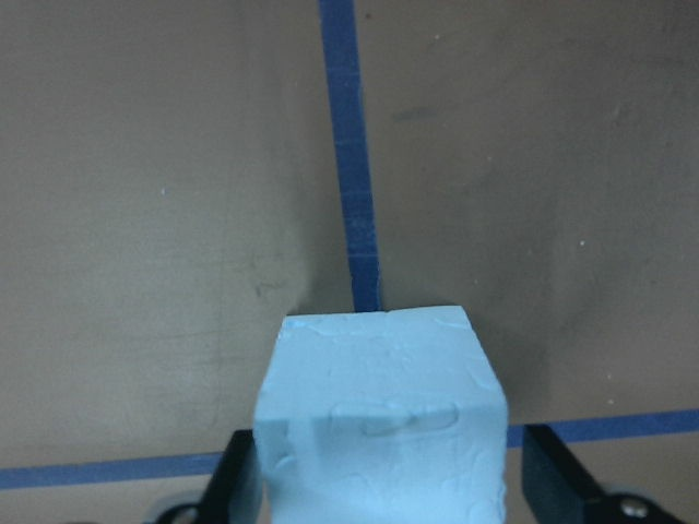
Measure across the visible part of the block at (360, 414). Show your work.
Physical span ≈ 5.8 cm
Edge pixels: (255, 414), (506, 414)
Span in pixels = 506 − 255 = 251 px
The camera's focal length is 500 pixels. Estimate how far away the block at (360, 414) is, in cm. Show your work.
Distance from the camera = focal length × physical span ÷ span in pixels = 500 × 5.8 ÷ 251 = 11.6 cm
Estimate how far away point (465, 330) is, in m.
0.149
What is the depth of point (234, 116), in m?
0.150
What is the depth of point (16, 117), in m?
0.151
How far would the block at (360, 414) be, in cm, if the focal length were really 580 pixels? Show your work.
Distance from the camera = focal length × physical span ÷ span in pixels = 580 × 5.8 ÷ 251 = 13.4 cm
